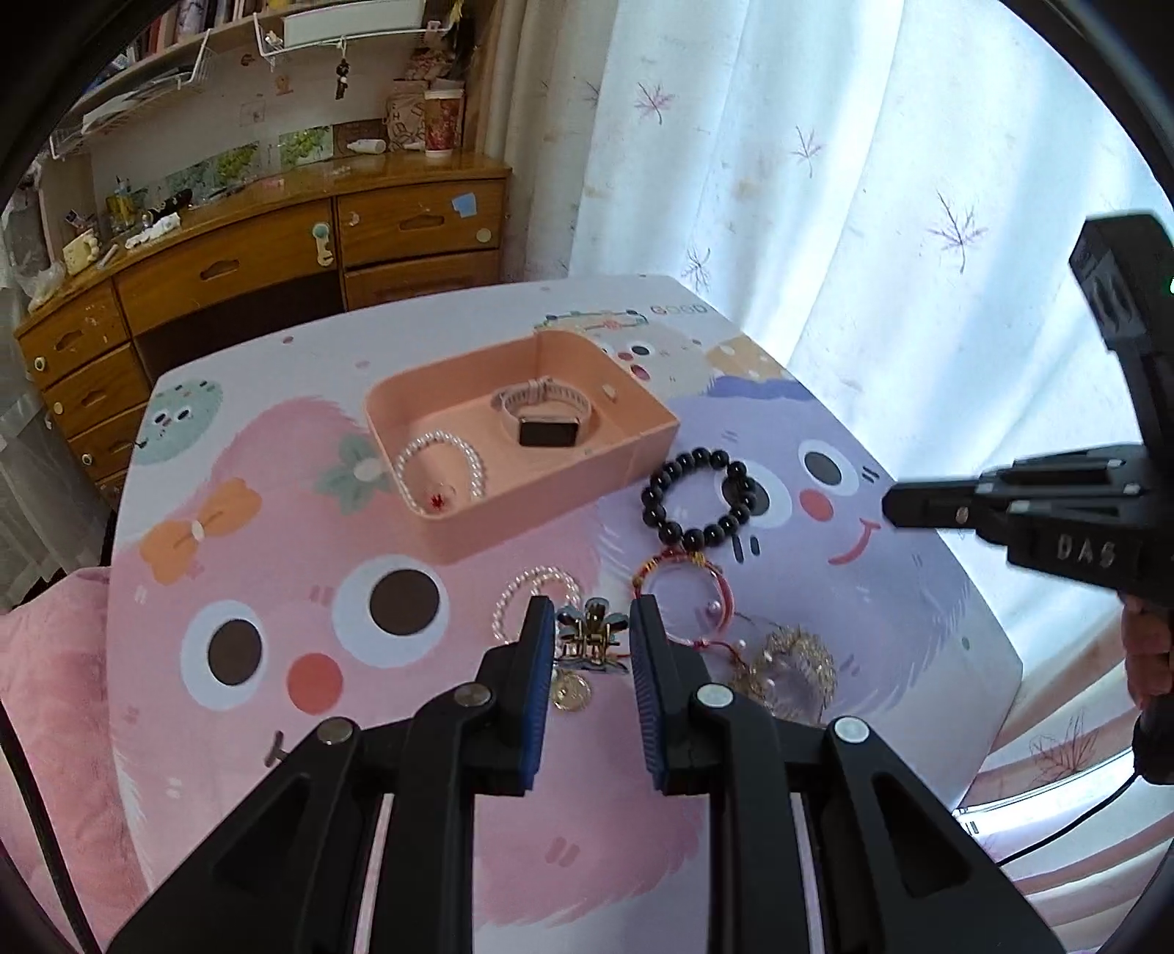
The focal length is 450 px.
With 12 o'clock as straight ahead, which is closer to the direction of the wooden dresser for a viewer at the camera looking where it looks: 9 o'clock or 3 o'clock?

9 o'clock

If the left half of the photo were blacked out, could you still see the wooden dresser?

no

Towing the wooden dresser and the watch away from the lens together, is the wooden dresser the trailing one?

no

